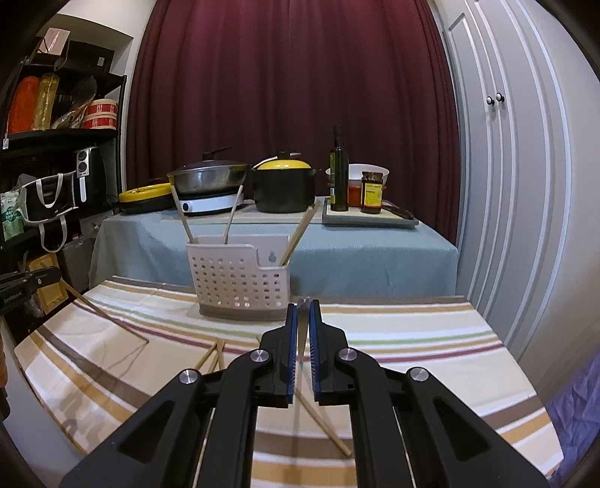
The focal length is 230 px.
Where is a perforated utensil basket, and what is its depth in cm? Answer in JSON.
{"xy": [236, 280], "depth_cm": 38.5}
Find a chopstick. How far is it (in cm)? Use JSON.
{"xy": [309, 214], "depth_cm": 30.9}
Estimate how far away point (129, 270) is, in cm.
68.1
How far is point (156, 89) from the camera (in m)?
0.867
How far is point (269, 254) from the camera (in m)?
0.426
